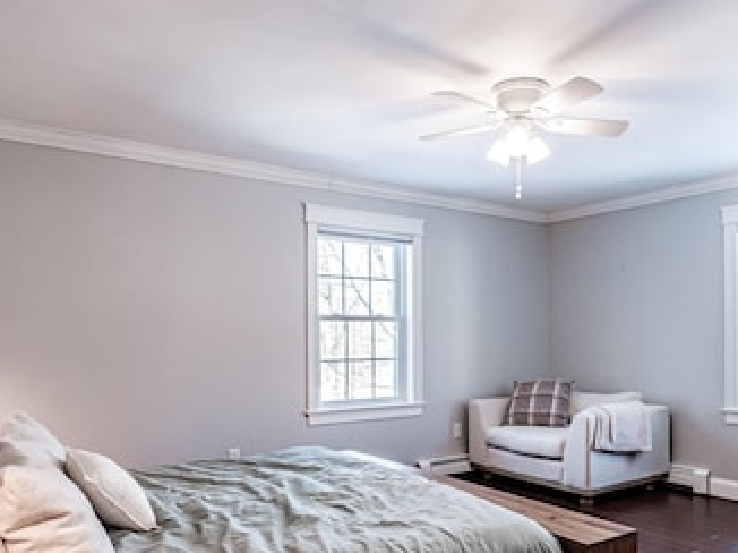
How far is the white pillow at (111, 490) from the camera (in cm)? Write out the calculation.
Edge pixels: (82, 449), (142, 531)
Real size ≈ 35.7 cm
Size in pixels = √((142 - 82)² + (531 - 449)²) = 102 px
Focal length ≈ 660 px
Depth = focal length × real size / size in pixels = 660 × 35.7 / 102 = 231.0 cm
